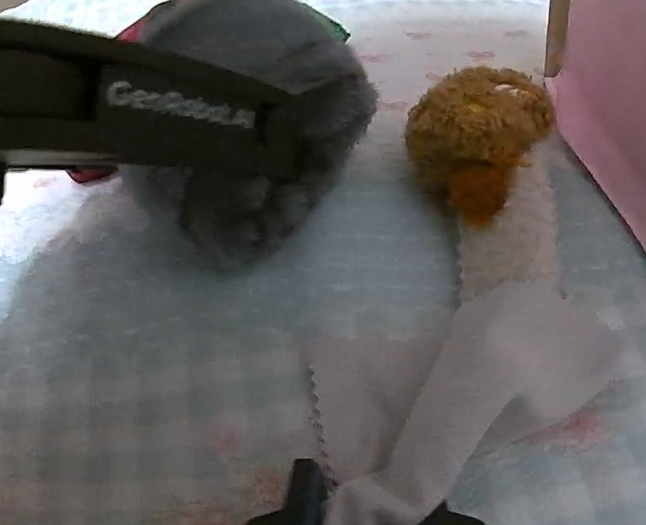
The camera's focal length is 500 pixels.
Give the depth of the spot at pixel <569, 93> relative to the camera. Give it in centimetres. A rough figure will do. I'd say 19 cm.
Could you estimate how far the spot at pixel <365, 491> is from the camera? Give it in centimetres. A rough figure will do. It's about 10 cm away.
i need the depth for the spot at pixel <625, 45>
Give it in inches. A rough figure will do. About 6 in.
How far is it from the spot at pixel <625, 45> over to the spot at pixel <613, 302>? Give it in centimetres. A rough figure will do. That's roughly 9 cm.
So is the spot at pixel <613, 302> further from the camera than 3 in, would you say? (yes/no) yes
